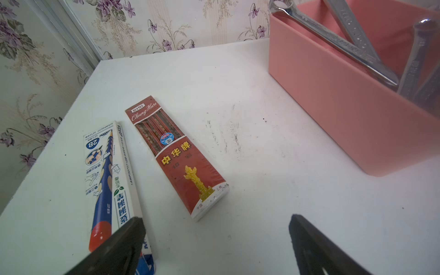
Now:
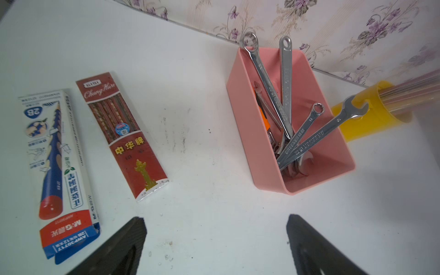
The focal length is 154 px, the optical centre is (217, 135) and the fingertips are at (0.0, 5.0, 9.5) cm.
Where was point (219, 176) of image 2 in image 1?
[297, 170]
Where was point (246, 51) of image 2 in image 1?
[280, 11]
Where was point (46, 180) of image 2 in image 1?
[98, 205]
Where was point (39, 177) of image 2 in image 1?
[92, 202]
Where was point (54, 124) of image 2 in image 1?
[107, 149]
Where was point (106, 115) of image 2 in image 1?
[151, 130]
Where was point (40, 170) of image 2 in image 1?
[93, 195]
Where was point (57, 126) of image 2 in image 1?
[109, 150]
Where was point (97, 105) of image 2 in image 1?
[142, 124]
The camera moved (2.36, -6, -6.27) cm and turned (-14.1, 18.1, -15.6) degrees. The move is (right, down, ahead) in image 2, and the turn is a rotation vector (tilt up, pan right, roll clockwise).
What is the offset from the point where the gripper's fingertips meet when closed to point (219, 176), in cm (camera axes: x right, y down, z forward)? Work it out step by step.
Same point in image 1: (297, 170)
Lens distortion: small
Without the rotation = (297, 170) rotated by (14.1, -18.1, 15.6) degrees = (235, 142)
Shift in y = 142 - 176 = -34 px
Pixels from centre = 142 - 135 = 7 px
Depth = (focal length × move down - pixels from centre × move ahead) / shift = (154 × (-6) - 7 × (-6.27)) / (-34) = (-924 - (-43.89)) / (-34) = -880.11 / (-34) = 25.9 cm
Right of the camera ≈ 0.3 cm
Down from the camera ≈ 6.4 cm
From the fingertips = (right, down, depth) - fingertips = (0.3, 6.4, 25.9) - (0.0, 5.0, 9.5) = (0.3, 1.4, 16.4) cm
Between the fingers? no
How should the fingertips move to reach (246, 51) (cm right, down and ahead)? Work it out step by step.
Same point in image 1: (280, 11)
Lens distortion: small
Without the rotation = (280, 11) rotated by (14.1, -18.1, 15.6) degrees = (276, -25)
Shift in y = -25 - 51 = -76 px
Pixels from centre = -25 - 135 = -160 px
Depth = (focal length × move down - pixels from centre × move ahead) / shift = (154 × (-6) - (-160) × (-6.27)) / (-76) = (-924 - 1003.2) / (-76) = -1927.2 / (-76) = 25.4 cm
Right of the camera ≈ 4.7 cm
Down from the camera ≈ -13.1 cm
From the fingertips = (right, down, depth) - fingertips = (4.7, -13.1, 25.4) - (0.0, 5.0, 9.5) = (4.7, -18.1, 15.9) cm
Between the fingers? no
